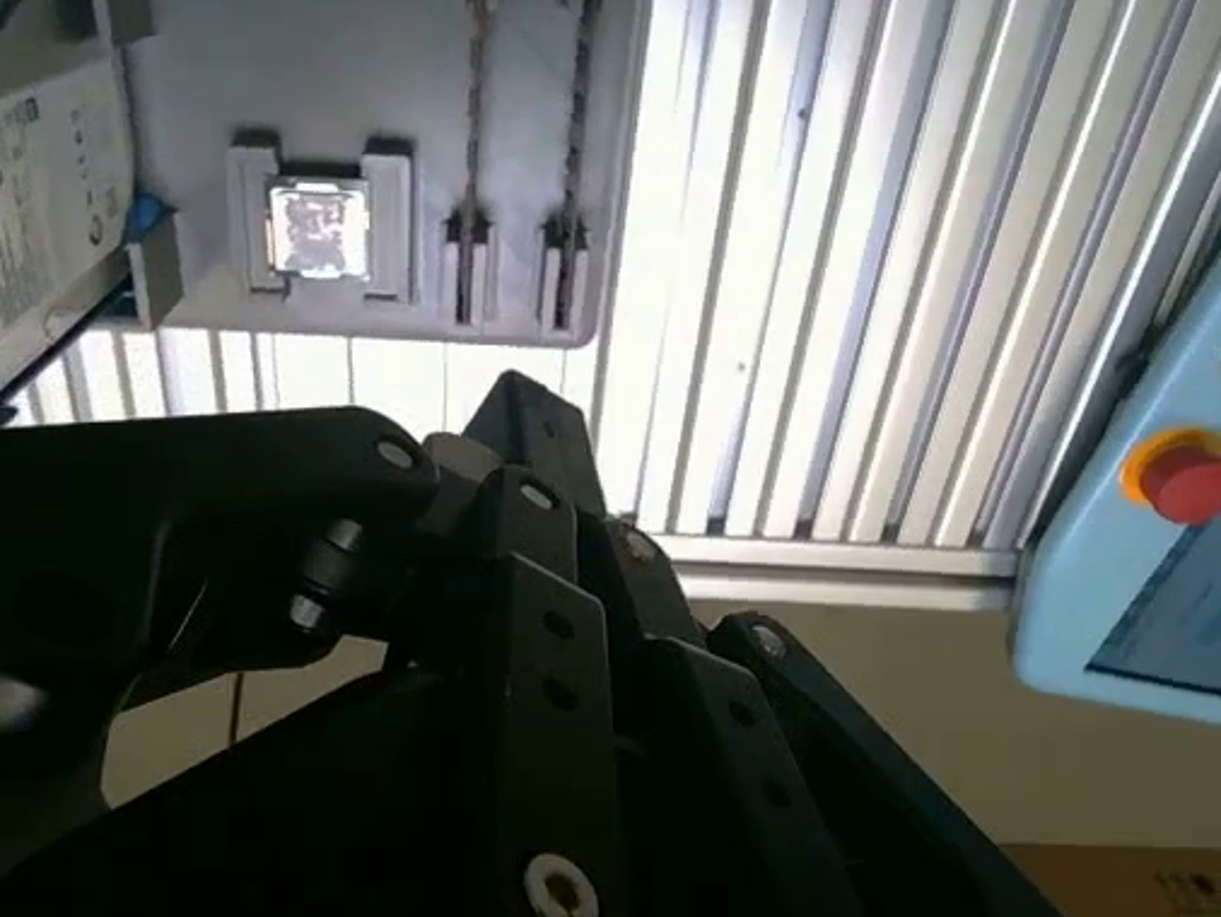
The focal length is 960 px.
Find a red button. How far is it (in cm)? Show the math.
Pixel: (1190, 483)
Endpoints: (1166, 451), (1215, 517)
Apparent size = √((1215 − 1166)² + (517 − 451)²) = 82 px
Physical size ≈ 3.0 cm
Distance from the camera = focal length × physical size / apparent size = 960 × 3.0 / 82 = 35.1 cm
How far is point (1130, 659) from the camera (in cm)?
42.4
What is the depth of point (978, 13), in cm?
31.8
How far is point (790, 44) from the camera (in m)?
0.324
